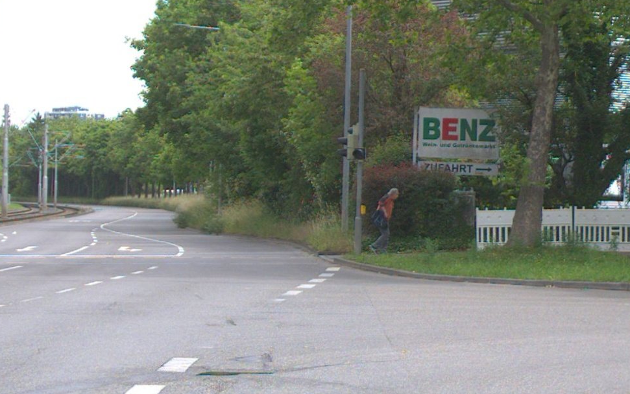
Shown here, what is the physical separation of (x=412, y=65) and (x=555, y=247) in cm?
1437

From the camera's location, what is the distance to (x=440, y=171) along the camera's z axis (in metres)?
54.0

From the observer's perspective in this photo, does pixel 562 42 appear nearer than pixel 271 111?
Yes

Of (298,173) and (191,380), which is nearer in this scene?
(191,380)

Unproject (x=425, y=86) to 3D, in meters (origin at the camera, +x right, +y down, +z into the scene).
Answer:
(2.95, -2.94, 59.53)

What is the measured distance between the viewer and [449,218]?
5370 cm

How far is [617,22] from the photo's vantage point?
5061 cm

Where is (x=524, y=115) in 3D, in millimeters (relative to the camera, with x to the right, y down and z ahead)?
(5203, -2008, 55149)

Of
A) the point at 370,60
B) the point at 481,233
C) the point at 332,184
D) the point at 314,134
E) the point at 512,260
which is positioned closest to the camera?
the point at 512,260

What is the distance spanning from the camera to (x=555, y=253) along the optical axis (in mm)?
45272

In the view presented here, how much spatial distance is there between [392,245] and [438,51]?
8.60m

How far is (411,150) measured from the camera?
5564 cm

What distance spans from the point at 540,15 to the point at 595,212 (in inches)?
209

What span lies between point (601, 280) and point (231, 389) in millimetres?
21659

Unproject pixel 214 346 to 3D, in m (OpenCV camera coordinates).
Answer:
(-0.99, 1.47, 21.89)

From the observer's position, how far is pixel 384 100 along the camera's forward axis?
51358 mm

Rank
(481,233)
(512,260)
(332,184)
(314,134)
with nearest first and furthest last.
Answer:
(512,260) → (481,233) → (314,134) → (332,184)

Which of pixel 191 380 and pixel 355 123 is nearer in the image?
pixel 191 380

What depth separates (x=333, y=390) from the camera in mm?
17237

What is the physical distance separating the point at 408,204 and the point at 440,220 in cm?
204

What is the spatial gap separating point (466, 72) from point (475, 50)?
4.00m

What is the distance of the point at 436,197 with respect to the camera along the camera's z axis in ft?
175

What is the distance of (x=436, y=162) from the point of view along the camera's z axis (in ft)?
181
